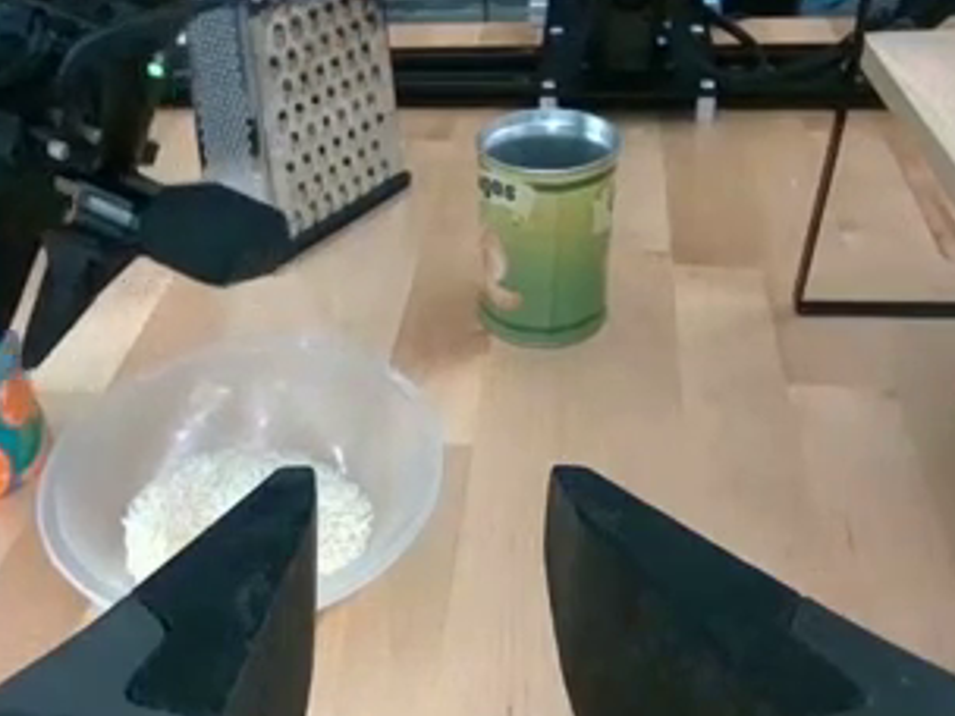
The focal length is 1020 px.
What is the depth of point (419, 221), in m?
0.626
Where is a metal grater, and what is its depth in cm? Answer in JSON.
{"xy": [293, 64], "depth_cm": 56.1}
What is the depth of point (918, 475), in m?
0.417
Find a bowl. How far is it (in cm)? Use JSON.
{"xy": [306, 397], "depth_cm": 45.3}
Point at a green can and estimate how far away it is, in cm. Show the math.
Position in the image: (551, 149)
Edge pixels: (549, 111), (549, 343)
Size in pixels = 343 - 111 = 232 px
True size ≈ 11.4 cm
Depth = focal length · true size / size in pixels = 1020 · 11.4 / 232 = 50.1 cm
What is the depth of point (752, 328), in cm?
50.6
